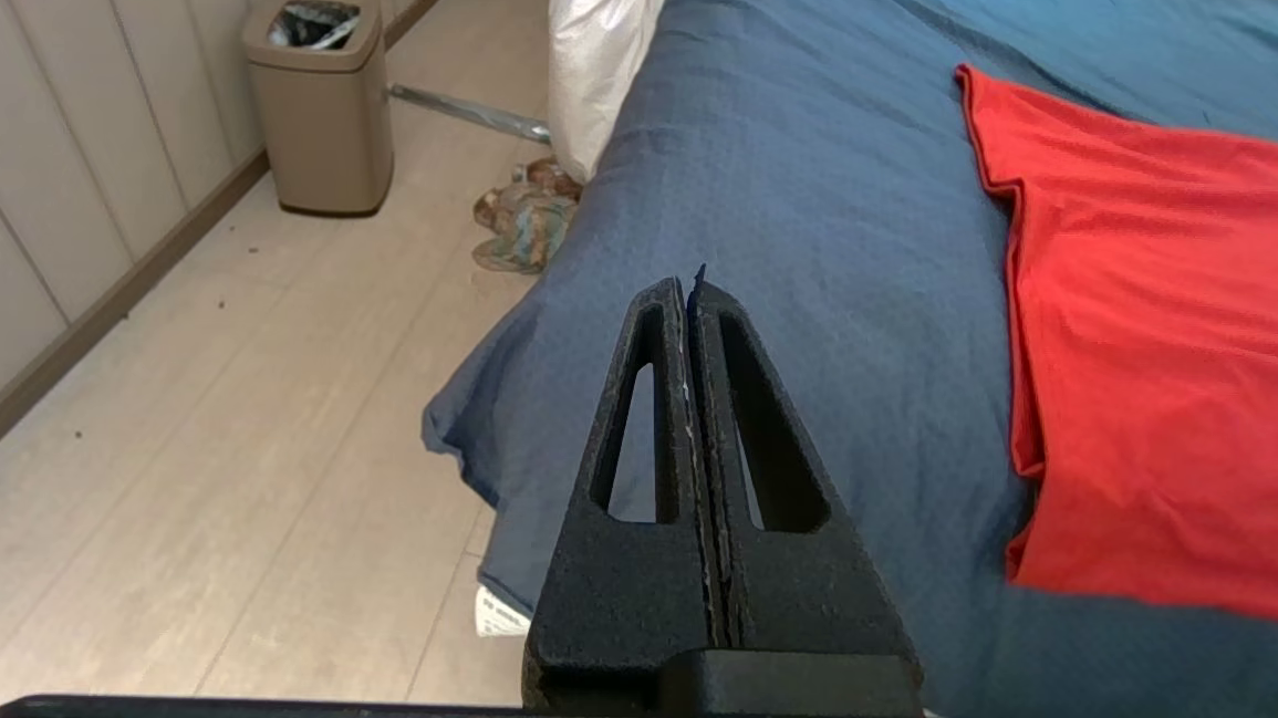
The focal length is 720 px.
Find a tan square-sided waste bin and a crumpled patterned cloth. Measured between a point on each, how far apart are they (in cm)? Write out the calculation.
Tan square-sided waste bin: pixel (319, 105), depth: about 98.6 cm
Crumpled patterned cloth: pixel (526, 220), depth: about 112.1 cm
Difference in the image plane: about 30.1 cm
Depth difference = 112.1 - 98.6 = 13.5 cm
Total distance = sqrt(difference in the image plane^2 + depth difference^2) = sqrt(30.1^2 + 13.5^2) = 33.0 cm
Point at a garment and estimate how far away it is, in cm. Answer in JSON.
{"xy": [1162, 332], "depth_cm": 37.1}
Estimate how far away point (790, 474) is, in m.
0.095
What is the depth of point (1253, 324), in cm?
39.0
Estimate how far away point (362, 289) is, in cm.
100.9
